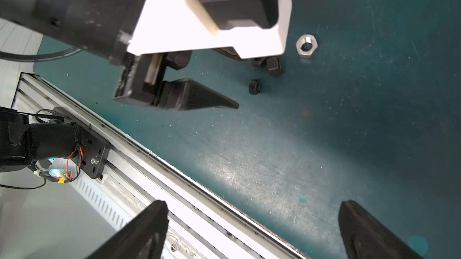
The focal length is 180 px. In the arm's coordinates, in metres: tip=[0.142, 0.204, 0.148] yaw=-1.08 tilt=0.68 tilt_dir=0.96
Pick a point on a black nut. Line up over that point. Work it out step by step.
Black nut: pixel (254, 85)
Where the gripper would land: (288, 169)
Gap right in the picture ≈ -0.042 m
Gap up in the picture ≈ 0.102 m
Picture right, in the arm's axes = (cos(yaw), sin(yaw)) = (cos(-1.08), sin(-1.08)) = (0.471, -0.882)
Picture up, in the arm's axes = (-sin(yaw), cos(yaw)) = (0.882, 0.471)
Move = gap right × picture right + gap up × picture up = -0.042 × (0.471, -0.882) + 0.102 × (0.882, 0.471) = (0.070, 0.085) m
Target = tip + move = (0.142, 0.204) + (0.070, 0.085) = (0.212, 0.289) m
Distance to move = √(0.070² + 0.085²) = 0.110 m
Lined up already (within 0.02 m)? 0.110 ≥ 0.02, so no
